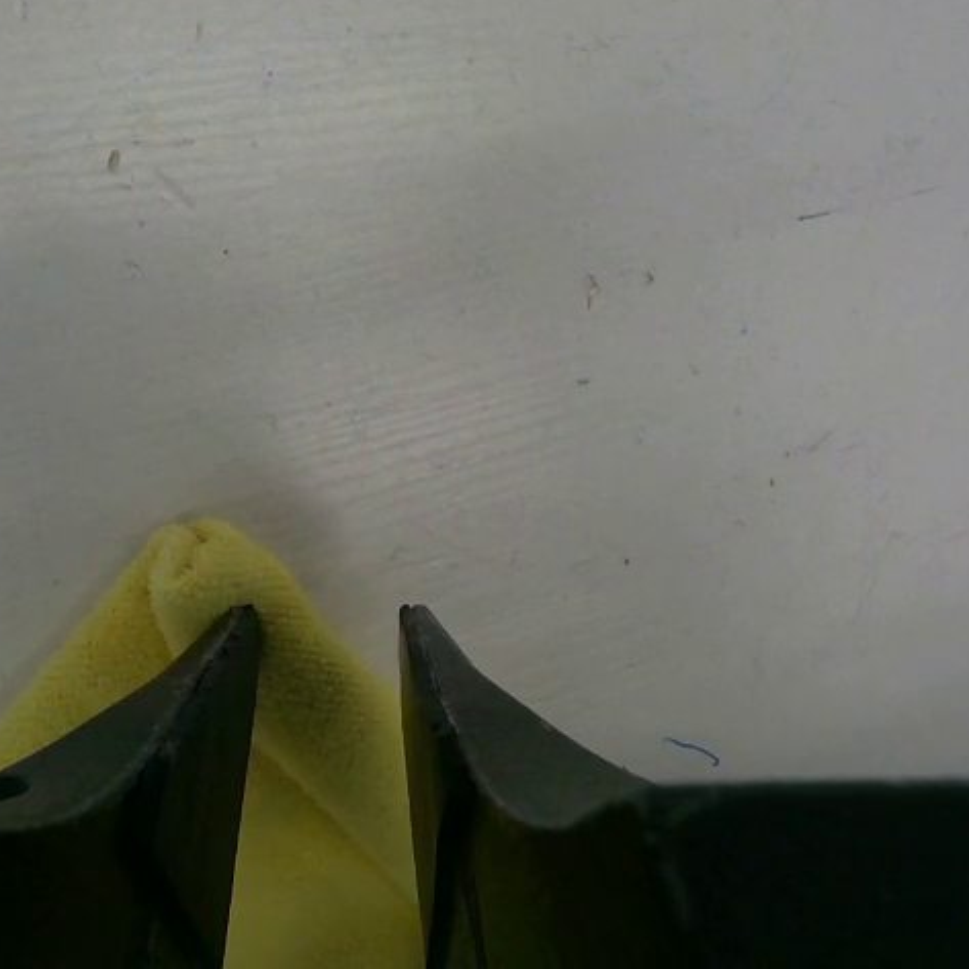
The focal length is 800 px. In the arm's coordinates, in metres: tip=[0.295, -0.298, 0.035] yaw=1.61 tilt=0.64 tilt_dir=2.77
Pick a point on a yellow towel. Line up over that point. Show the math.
Yellow towel: pixel (326, 867)
Spot straight below the gripper: (319, 599)
Offset right in the image ≈ 0.003 m
Offset up in the image ≈ -0.070 m
Image right, in the arm's axes = (cos(yaw), sin(yaw)) = (cos(1.61), sin(1.61)) = (-0.039, 0.999)
Image up, in the arm's axes = (-sin(yaw), cos(yaw)) = (-0.999, -0.039)
Move = offset right × image right + offset up × image up = 0.003 × (-0.039, 0.999) + (-0.070) × (-0.999, -0.039) = (0.070, 0.006) m
New position = tip + move = (0.295, -0.298) + (0.070, 0.006) = (0.365, -0.292) m
Length of the move = √(0.070² + 0.006²) = 0.070 m
Already lined up (within 0.02 m)? 0.070 ≥ 0.02, so no
